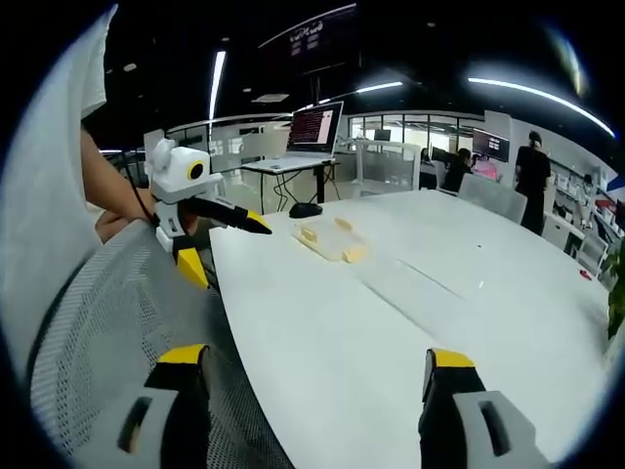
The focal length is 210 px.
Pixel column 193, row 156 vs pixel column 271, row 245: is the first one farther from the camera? No
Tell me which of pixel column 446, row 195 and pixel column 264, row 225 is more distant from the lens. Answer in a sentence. That would be pixel column 446, row 195.
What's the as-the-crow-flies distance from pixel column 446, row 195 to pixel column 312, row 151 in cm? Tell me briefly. Best guess: 69.4 cm.
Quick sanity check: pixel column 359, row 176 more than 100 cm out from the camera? Yes
